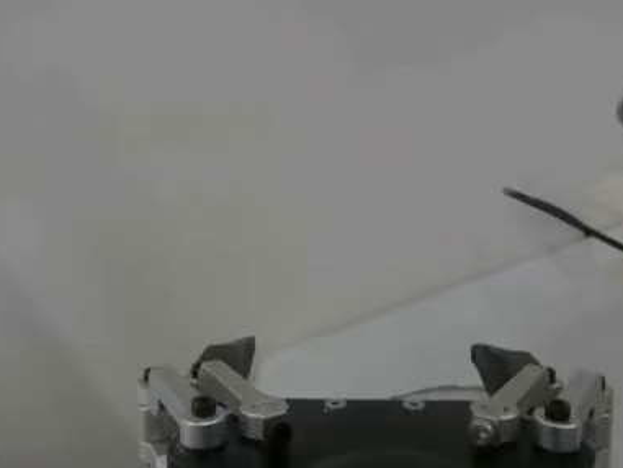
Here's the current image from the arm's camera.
which of point (x=182, y=2) and point (x=115, y=293) does the camera see from farther away
=> point (x=115, y=293)
How much distance separates the camera from point (x=76, y=33)?
=> roughly 22.5 inches
What's the straight distance from point (x=617, y=92) over to point (x=535, y=234)?
=> roughly 7.6 inches
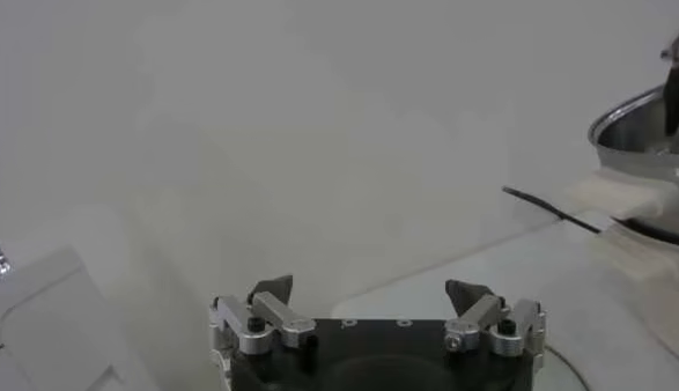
which of point (x=168, y=219) and point (x=249, y=27) does the camera see from farther away
=> point (x=168, y=219)
How much distance separates the camera from point (x=144, y=172)?
=> roughly 25.4 inches
What's the straight distance from point (x=168, y=219) over to point (x=449, y=171)?
=> roughly 19.5 inches
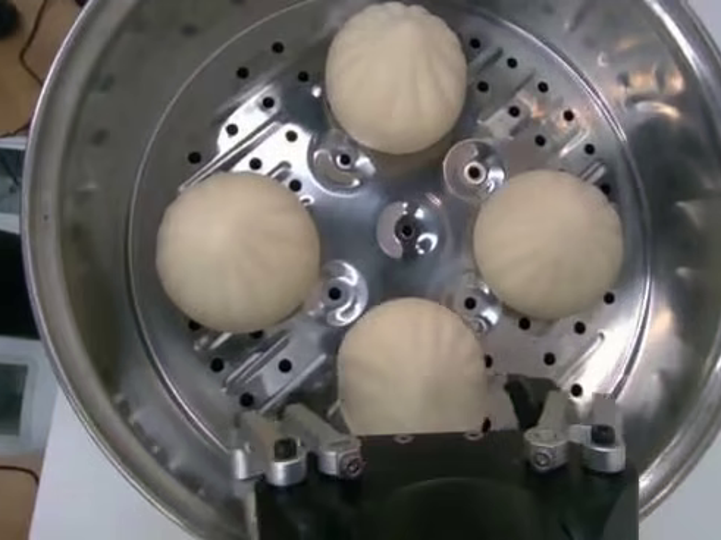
which of point (x=247, y=134) and point (x=9, y=267) does the camera see from farther away
=> point (x=9, y=267)
How much distance separates the camera from point (x=381, y=460)?
=> roughly 5.9 inches
What's the straight distance from point (x=247, y=134) over to point (x=176, y=476)?
=> roughly 6.7 inches
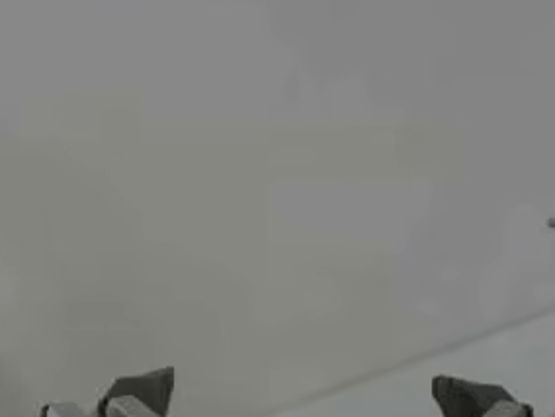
How much distance separates the camera from point (x=366, y=400)?
=> roughly 26.1 inches
What's the straight distance from point (x=432, y=204) over to point (x=194, y=306)?
=> roughly 10.6 inches
